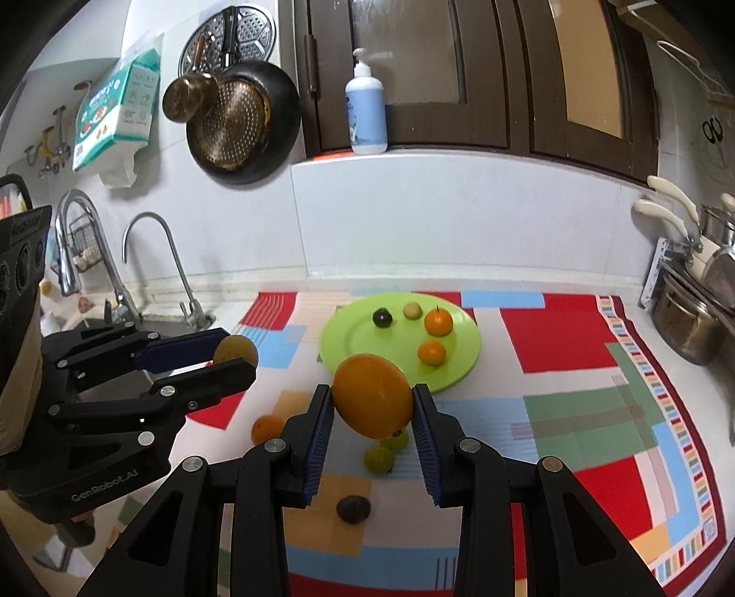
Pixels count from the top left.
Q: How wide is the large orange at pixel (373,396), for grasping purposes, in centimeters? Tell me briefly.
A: The large orange at pixel (373,396) is roughly 3.0 centimeters across.
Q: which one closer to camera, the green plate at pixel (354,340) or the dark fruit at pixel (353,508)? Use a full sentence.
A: Comparing how far the green plate at pixel (354,340) and the dark fruit at pixel (353,508) are from the camera, the nearer is the dark fruit.
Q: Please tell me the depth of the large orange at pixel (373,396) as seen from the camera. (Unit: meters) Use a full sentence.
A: Looking through the camera, the large orange at pixel (373,396) is about 0.103 meters away.
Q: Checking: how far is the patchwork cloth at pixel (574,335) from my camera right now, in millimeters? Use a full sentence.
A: The estimated depth of the patchwork cloth at pixel (574,335) from the camera is 364 millimeters.
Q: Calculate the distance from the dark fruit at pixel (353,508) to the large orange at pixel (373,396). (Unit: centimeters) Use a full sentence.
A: Going straight from the dark fruit at pixel (353,508) to the large orange at pixel (373,396) covers 15.2 centimeters.
